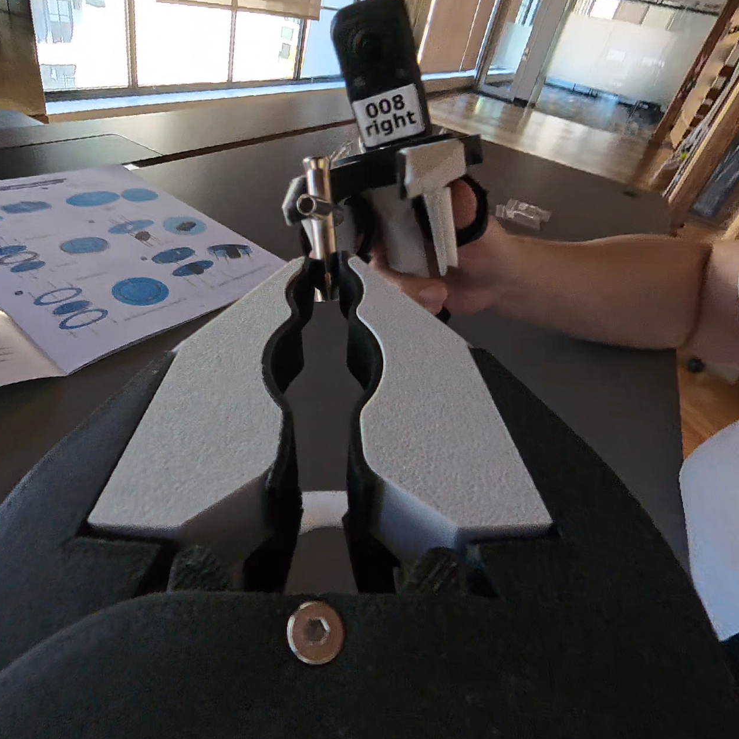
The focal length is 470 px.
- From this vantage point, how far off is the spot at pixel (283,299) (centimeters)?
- Approx. 10.9 cm.
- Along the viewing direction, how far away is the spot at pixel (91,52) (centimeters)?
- Approx. 314.6 cm.
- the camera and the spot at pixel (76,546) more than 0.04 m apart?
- Yes.
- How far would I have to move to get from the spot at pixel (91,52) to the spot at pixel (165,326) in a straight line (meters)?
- Approx. 4.221 m.
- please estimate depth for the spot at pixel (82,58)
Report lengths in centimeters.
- Approx. 311.1 cm.
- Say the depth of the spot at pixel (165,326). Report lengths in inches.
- Approx. 12.4 in.
